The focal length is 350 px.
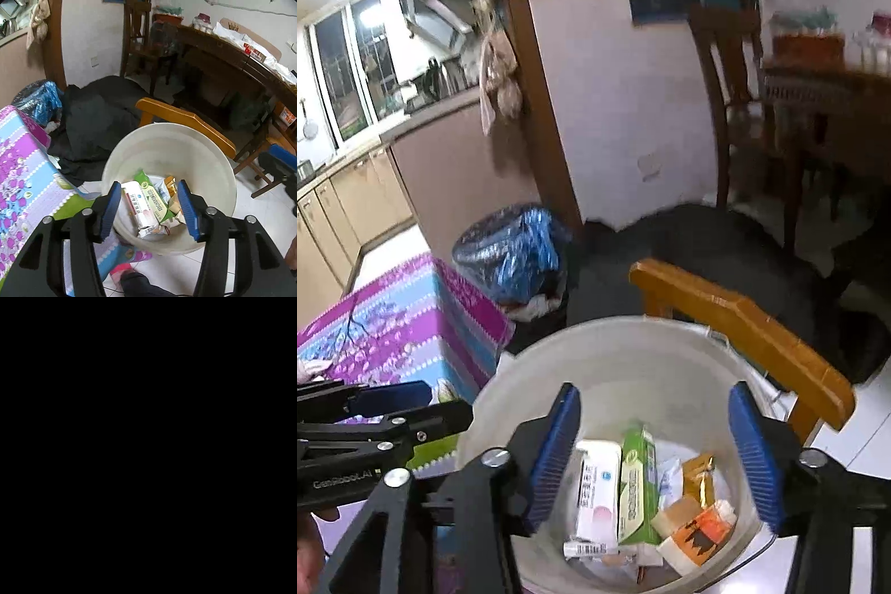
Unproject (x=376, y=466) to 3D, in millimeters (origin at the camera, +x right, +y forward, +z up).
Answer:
(-87, 103, -62)

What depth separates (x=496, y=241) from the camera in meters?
1.083

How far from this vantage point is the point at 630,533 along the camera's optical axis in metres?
0.302

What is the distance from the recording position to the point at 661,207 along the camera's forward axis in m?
1.410

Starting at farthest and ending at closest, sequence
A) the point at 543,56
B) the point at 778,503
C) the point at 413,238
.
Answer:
1. the point at 413,238
2. the point at 543,56
3. the point at 778,503

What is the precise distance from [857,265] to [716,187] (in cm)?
83.2

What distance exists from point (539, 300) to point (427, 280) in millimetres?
615

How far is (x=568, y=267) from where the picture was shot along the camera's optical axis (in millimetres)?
1120

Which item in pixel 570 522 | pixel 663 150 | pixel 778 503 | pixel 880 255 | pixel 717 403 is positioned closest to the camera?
pixel 778 503

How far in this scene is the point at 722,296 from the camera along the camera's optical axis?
12.60 inches

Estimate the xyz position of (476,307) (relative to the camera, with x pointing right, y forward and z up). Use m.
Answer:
(-0.254, 0.721, -0.022)

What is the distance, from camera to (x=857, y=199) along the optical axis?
1106 millimetres

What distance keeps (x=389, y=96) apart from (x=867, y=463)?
149.49 inches

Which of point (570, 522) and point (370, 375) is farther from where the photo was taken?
point (370, 375)

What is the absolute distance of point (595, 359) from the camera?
33.5 cm

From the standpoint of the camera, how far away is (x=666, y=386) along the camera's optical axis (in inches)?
13.57

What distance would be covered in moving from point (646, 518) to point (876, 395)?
0.729m

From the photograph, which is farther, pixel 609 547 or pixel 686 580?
pixel 609 547

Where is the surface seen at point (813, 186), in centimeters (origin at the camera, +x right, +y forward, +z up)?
(97.0, 130.0, 51.4)

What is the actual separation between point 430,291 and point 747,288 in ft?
2.441

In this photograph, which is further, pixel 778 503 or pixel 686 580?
pixel 686 580

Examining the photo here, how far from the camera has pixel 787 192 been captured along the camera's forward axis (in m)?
1.070

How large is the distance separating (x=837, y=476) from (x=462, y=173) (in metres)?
1.438
